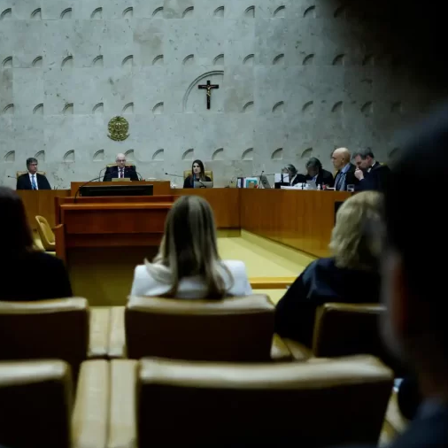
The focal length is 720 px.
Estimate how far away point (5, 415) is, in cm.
160.2
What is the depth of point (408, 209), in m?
0.942
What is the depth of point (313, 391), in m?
1.541
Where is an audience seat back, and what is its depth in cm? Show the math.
Position in the image: (255, 410)
Edge pixels: (137, 422), (389, 395)
Size in the image = √((389 − 137)² + (422 − 395)²) = 253 px
True size ≈ 56.0 cm
Depth = focal length × true size ÷ size in the image = 720 × 56.0 ÷ 253 = 159.4 cm
